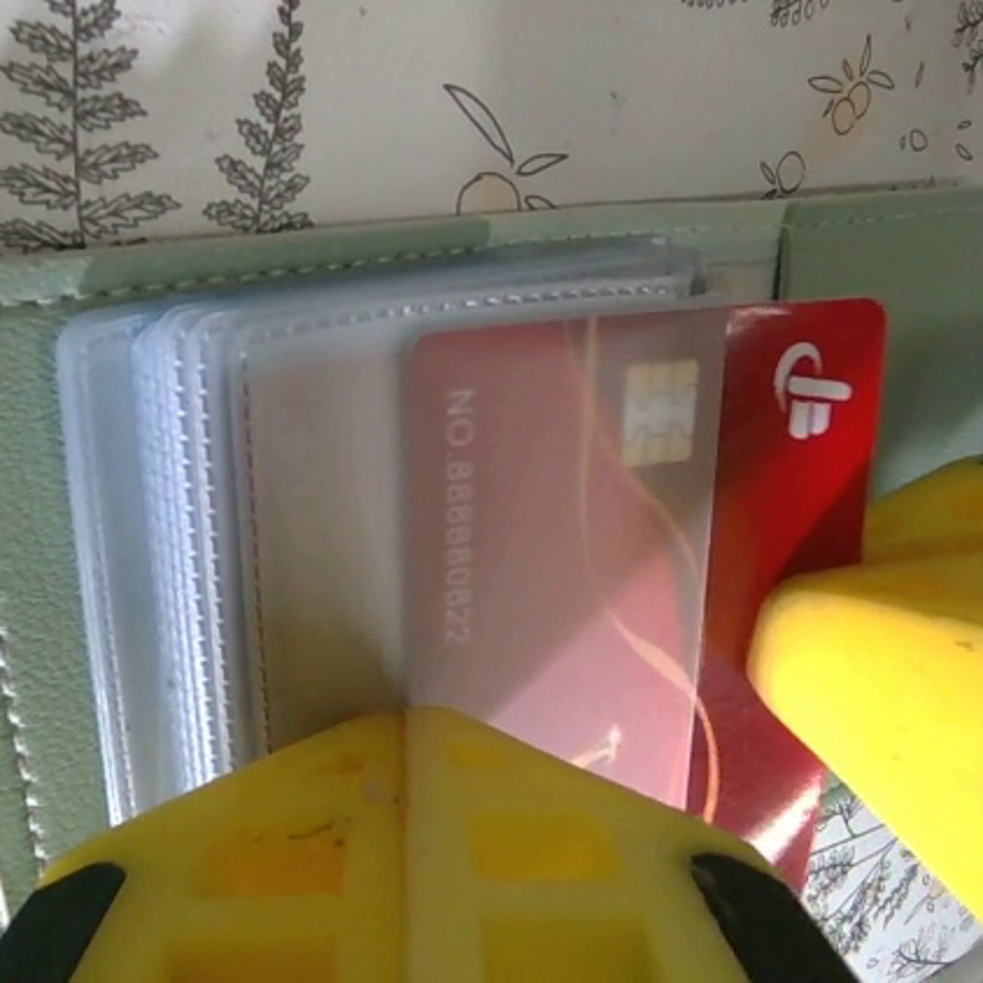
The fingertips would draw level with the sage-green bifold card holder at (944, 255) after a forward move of 2.7 inches.
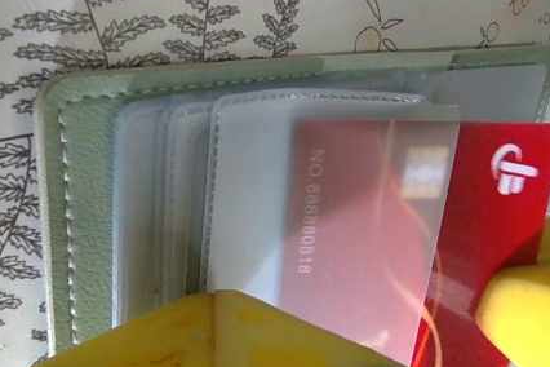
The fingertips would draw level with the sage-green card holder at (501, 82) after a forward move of 2.6 inches.
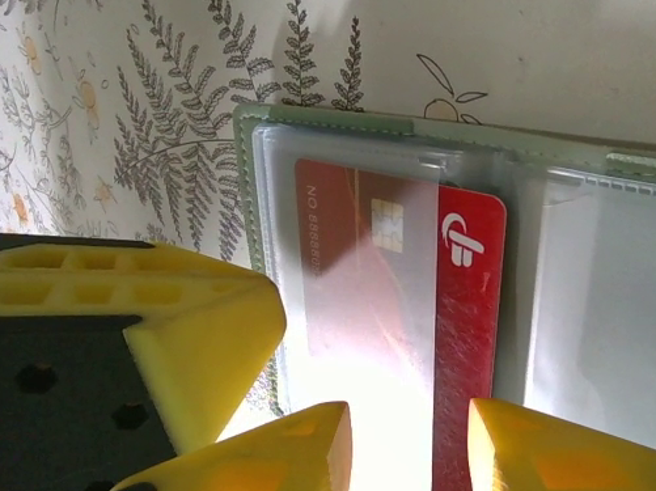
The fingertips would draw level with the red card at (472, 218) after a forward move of 0.7 inches.
